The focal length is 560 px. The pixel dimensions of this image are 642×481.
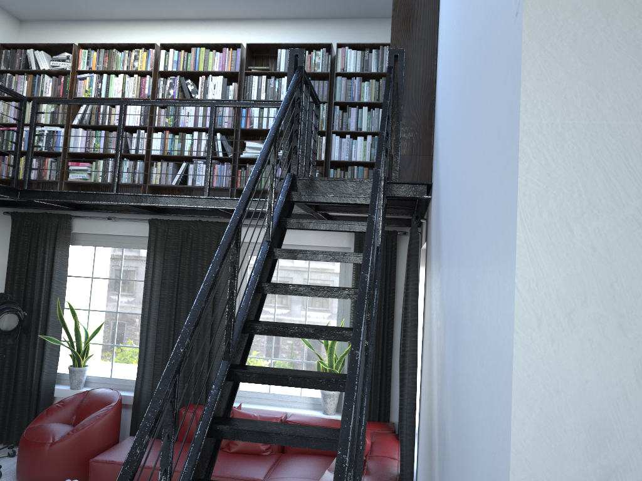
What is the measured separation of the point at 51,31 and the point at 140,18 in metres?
1.06

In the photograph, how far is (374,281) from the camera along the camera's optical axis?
2.58m

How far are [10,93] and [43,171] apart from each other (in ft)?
3.58

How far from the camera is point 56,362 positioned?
5.67 m

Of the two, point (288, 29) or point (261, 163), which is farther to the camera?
point (288, 29)

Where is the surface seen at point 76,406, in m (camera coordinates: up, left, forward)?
(-1.79, 2.31, 5.26)

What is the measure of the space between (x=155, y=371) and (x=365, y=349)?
3824mm

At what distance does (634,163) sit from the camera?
0.74 metres

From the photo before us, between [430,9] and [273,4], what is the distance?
2417mm

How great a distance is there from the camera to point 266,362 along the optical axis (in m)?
5.56

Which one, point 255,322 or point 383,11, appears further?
point 383,11

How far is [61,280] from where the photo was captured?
5.71 m

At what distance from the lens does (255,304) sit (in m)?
2.67

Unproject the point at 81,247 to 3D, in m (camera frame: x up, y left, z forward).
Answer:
(-0.31, 2.58, 5.98)

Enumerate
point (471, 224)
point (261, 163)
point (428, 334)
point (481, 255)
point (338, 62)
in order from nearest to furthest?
point (481, 255) < point (471, 224) < point (261, 163) < point (428, 334) < point (338, 62)

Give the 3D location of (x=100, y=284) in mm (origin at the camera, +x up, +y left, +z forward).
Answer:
(-706, 2341, 5901)

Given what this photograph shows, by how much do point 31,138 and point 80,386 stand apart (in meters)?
2.52

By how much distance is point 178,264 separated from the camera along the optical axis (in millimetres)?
5517

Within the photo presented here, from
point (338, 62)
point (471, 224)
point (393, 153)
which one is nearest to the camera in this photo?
point (471, 224)

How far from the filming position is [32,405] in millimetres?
5614

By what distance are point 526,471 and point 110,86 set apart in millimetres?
5753

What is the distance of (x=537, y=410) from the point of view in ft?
2.38

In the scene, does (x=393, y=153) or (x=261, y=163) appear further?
(x=393, y=153)
